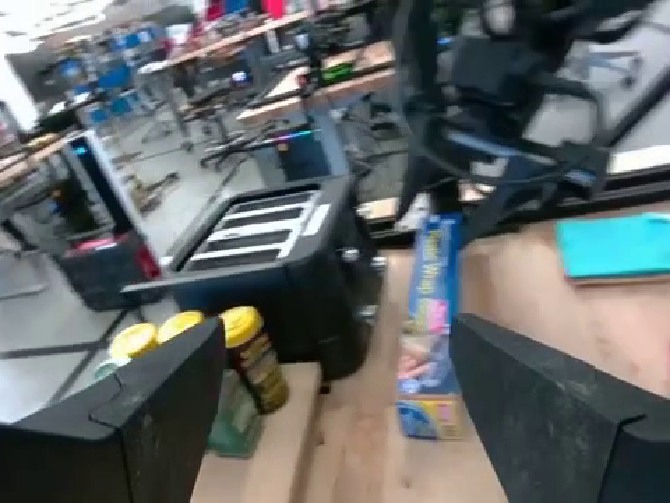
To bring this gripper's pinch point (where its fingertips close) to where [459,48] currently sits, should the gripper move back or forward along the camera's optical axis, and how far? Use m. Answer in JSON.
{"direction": "forward", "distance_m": 0.195}

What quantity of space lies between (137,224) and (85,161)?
1.462 feet

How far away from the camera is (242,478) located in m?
0.408

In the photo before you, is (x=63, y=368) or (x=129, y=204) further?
(x=129, y=204)

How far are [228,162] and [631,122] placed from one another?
4426 millimetres

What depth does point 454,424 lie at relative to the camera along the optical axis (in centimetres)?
42.4

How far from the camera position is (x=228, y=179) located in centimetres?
424.1

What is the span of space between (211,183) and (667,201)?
3.990 metres

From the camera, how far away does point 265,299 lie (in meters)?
0.487

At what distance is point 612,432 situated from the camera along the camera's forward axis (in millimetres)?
61

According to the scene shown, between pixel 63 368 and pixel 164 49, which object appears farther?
pixel 164 49

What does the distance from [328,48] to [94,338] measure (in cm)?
205.6

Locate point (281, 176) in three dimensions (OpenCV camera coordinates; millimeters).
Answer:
(-330, -451, 2725)

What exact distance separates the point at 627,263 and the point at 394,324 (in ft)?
0.931

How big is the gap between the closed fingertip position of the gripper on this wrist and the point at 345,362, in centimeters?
43.7

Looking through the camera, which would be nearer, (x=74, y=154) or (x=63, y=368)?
(x=63, y=368)

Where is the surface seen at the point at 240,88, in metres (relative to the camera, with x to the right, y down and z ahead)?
(-1.032, -1.770, 4.862)

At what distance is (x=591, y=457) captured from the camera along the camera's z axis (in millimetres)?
65

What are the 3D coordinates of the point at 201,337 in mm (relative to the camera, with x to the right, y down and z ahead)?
(-27, 17, 89)

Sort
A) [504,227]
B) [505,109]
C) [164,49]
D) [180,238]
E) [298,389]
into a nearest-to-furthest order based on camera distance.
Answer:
[505,109]
[298,389]
[504,227]
[180,238]
[164,49]

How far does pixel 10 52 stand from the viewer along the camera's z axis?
408.5 cm

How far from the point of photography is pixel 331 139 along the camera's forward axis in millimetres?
2361

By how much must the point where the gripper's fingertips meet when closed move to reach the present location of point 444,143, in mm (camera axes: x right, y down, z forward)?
(90, -111, 279)

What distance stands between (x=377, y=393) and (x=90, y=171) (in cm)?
249.5

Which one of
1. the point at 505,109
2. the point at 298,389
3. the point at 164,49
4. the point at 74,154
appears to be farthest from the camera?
the point at 164,49

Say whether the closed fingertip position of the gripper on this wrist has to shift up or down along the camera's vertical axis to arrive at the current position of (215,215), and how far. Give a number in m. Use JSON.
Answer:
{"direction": "up", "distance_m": 0.074}

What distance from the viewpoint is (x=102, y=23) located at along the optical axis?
464.6cm
